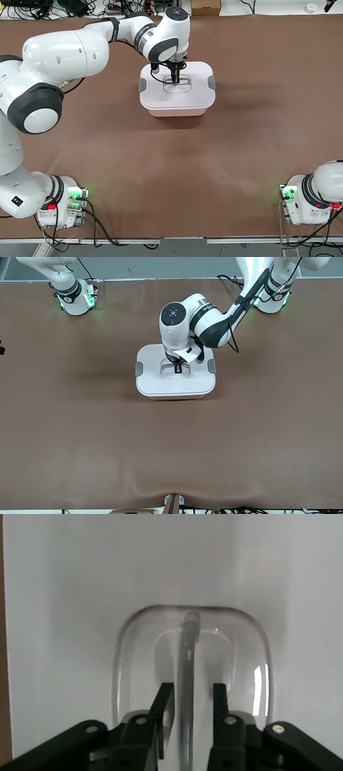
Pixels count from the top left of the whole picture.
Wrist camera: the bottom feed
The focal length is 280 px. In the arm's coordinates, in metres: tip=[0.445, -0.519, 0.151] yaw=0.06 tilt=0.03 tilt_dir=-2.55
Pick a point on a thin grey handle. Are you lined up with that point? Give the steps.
Thin grey handle: at (188, 674)
Spot straight below the gripper: (192, 709)
Error right in the picture ≈ -0.001 m
Error up in the picture ≈ 0.022 m
Picture right, in the arm's axes = (cos(yaw), sin(yaw)) = (cos(0.06), sin(0.06)) = (0.998, 0.060)
Picture up, in the arm's axes = (-sin(yaw), cos(yaw)) = (-0.060, 0.998)
Move = error right * picture right + error up * picture up = -0.001 * (0.998, 0.060) + 0.022 * (-0.060, 0.998) = (-0.002, 0.022) m
New position = tip + move = (0.445, -0.519) + (-0.002, 0.022) = (0.443, -0.497) m
Length of the move = sqrt((-0.002)^2 + 0.022^2) = 0.022 m
Lined up (within 0.02 m)? 0.022 >= 0.02, so no
